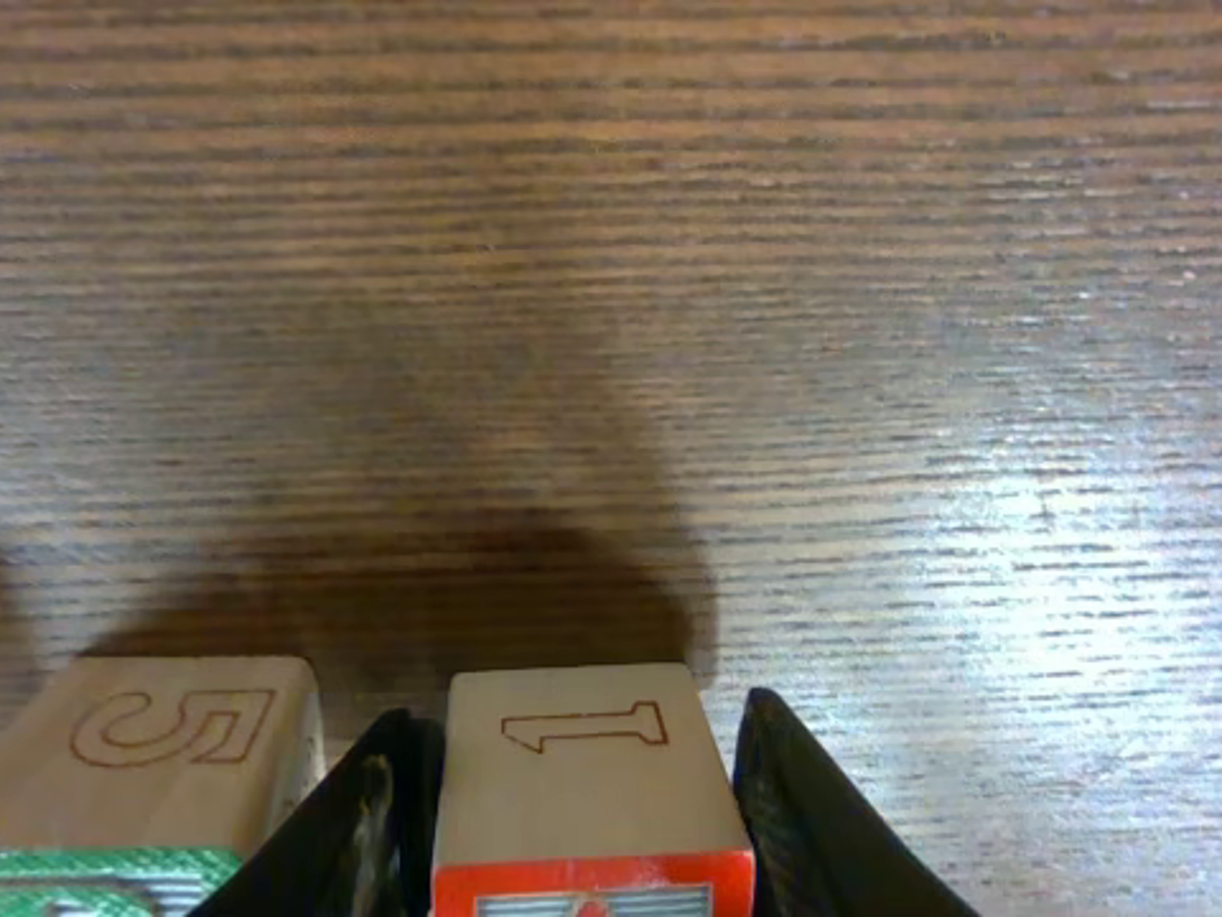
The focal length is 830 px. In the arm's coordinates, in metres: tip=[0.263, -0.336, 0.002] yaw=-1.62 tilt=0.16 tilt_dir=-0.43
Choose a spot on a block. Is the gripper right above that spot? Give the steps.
Block: at (589, 811)
Going straight down, the gripper lands at: (549, 753)
Error right in the picture ≈ 0.003 m
Error up in the picture ≈ 0.006 m (as if seen from straight overhead; perspective puts the point's pixel below the landing spot)
Picture right, in the arm's axes = (cos(yaw), sin(yaw)) = (cos(-1.62), sin(-1.62)) = (-0.049, -0.999)
Picture up, in the arm's axes = (-sin(yaw), cos(yaw)) = (0.999, -0.049)
Move = error right × picture right + error up × picture up = 0.003 × (-0.049, -0.999) + 0.006 × (0.999, -0.049) = (0.006, -0.003) m
Target = tip + move = (0.263, -0.336) + (0.006, -0.003) = (0.269, -0.339) m
Length of the move = √(0.006² + (-0.003)²) = 0.007 m
Lined up (within 0.02 m)? 0.007 < 0.02, so yes
